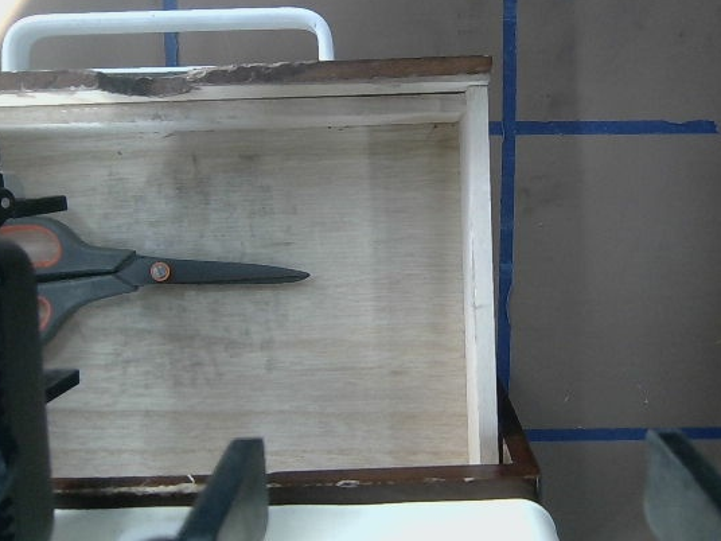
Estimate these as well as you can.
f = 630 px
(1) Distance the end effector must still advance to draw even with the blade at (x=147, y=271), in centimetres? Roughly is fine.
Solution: 18 cm.
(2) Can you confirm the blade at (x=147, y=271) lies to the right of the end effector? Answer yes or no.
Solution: No.
